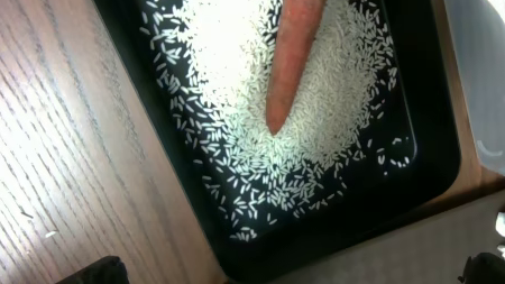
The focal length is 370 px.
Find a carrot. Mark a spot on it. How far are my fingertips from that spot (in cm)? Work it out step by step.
Where the fingertips would meet: at (291, 274), depth ≈ 9.5 cm
Carrot: at (296, 31), depth ≈ 22.9 cm
Forward = object depth − fingertip depth = 22.9 − 9.5 = 13.4 cm
Right of the fingertips ≈ 0.2 cm
Down from the fingertips ≈ -10.5 cm
Distance = √(forward² + right² + down²) = √(13.4² + 0.2² + (-10.5)²) = 17.0 cm
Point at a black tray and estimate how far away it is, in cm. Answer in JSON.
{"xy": [425, 156], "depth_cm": 29.5}
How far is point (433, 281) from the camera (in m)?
0.345
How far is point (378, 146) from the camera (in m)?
0.290
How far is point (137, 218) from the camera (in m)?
0.250
